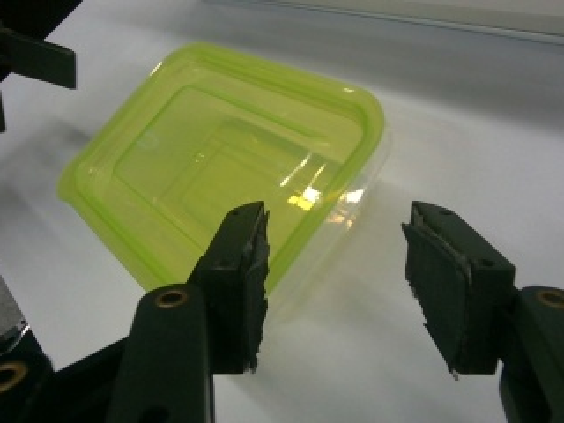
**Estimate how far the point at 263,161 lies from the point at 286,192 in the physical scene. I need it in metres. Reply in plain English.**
About 0.028 m apart.

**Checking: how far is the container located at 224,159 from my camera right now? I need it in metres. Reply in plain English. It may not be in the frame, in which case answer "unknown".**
Maybe 0.230 m.

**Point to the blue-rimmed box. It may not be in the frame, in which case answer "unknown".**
unknown

